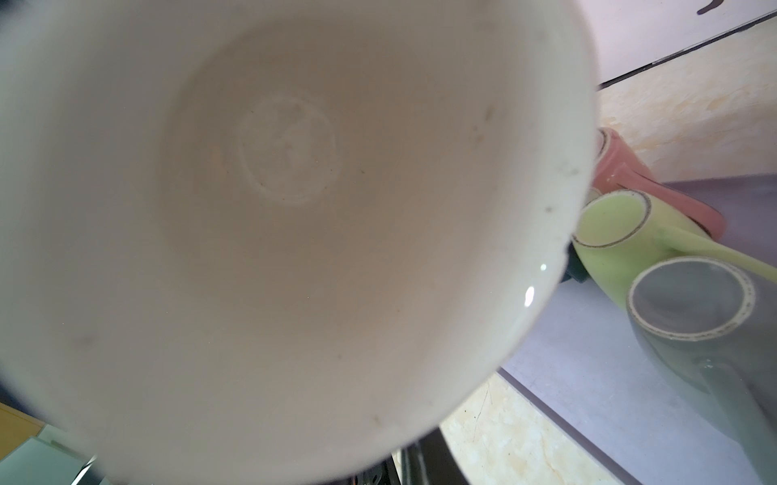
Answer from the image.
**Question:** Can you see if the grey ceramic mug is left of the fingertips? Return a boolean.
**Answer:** False

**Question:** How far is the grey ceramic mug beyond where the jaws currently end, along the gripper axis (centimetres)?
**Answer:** About 5.3 centimeters, forward only.

